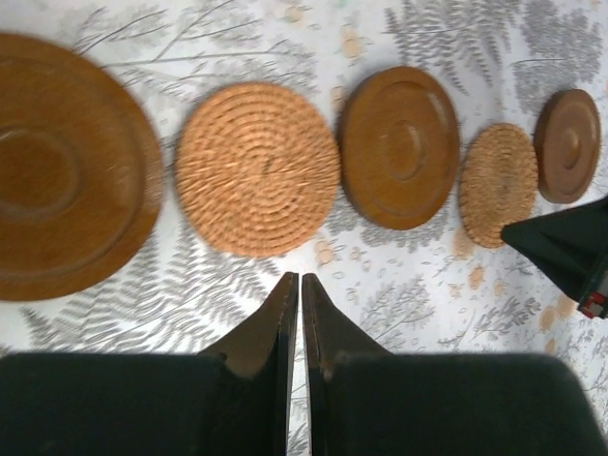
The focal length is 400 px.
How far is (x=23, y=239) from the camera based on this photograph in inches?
6.72

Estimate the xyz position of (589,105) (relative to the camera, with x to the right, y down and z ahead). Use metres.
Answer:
(0.283, -0.121, 0.391)

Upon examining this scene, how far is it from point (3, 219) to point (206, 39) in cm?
12.6

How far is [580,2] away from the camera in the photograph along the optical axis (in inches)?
14.76

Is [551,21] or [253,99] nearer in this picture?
[253,99]

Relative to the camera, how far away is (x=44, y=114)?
0.547 ft

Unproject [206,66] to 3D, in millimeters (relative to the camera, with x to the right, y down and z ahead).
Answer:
(-50, -83, 207)

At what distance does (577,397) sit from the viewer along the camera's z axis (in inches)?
1.24

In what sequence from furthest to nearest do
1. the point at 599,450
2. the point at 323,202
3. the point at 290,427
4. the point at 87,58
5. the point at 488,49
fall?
1. the point at 488,49
2. the point at 323,202
3. the point at 87,58
4. the point at 290,427
5. the point at 599,450

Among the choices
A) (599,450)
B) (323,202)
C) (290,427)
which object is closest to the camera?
(599,450)

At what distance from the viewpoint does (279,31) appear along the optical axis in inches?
8.84

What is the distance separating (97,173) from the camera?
180 millimetres

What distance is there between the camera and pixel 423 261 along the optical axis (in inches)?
12.24

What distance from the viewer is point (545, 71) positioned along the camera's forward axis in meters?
0.361

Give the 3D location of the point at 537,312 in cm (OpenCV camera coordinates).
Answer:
(24.3, 8.8, 41.2)

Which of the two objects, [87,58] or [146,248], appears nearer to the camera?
[87,58]

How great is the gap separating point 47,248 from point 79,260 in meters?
0.013

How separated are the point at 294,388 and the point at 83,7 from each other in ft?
0.603

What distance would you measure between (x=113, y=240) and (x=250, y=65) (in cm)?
11.6

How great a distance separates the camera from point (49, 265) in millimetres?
175

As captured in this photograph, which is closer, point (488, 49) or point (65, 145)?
point (65, 145)

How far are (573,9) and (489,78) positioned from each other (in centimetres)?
14.0

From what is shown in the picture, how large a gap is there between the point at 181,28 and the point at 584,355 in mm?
561
